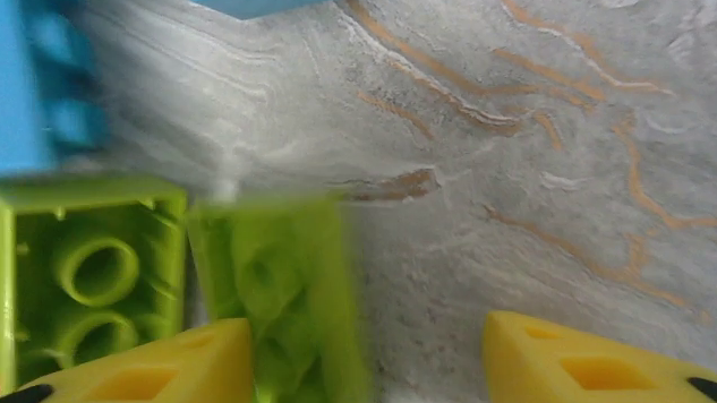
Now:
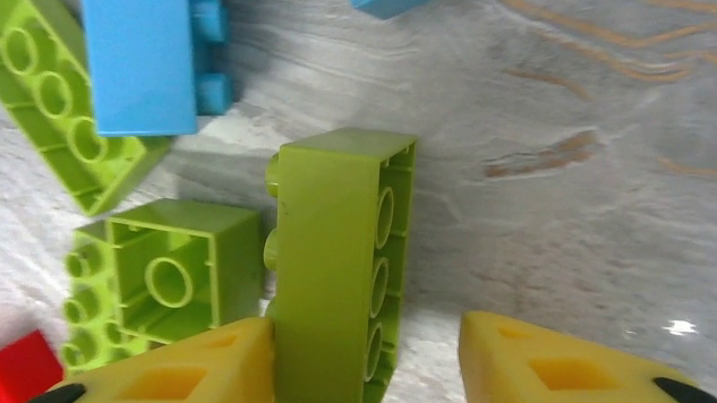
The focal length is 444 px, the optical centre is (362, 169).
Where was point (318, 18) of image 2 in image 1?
[181, 4]
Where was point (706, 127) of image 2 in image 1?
[529, 183]
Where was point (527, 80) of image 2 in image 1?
[377, 109]
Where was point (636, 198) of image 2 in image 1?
[462, 241]
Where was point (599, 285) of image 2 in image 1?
[419, 321]
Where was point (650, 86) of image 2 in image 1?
[487, 135]
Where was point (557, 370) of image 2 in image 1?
on the gripper
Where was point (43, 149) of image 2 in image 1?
out of view
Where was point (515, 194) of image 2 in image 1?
[353, 220]
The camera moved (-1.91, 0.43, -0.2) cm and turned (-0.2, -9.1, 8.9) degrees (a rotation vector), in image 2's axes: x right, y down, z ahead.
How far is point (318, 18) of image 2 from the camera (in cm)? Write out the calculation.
Same point in image 1: (181, 4)
Lens distortion: small
Corrected for the turn = (181, 4) rotated by (0.2, 9.1, -8.9) degrees = (237, 34)
Disparity in x = 237 - 318 = -81 px
Pixels from centre = 237 - 362 = -125 px
Depth = (focal length * move right - pixels from centre * move ahead) / disparity = (444 * (-1.91) - (-125) * (-0.2)) / (-81) = (-848.04 - 25) / (-81) = -873.04 / (-81) = 10.8 cm
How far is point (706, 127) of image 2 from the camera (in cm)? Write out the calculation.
Same point in image 1: (529, 183)
Lens distortion: small
Corrected for the turn = (529, 183) rotated by (0.2, 9.1, -8.9) degrees = (615, 149)
Disparity in x = 615 - 706 = -91 px
Pixels from centre = 615 - 362 = 253 px
Depth = (focal length * move right - pixels from centre * move ahead) / disparity = (444 * (-1.91) - 253 * (-0.2)) / (-91) = (-848.04 - (-50.6)) / (-91) = -797.44 / (-91) = 8.8 cm
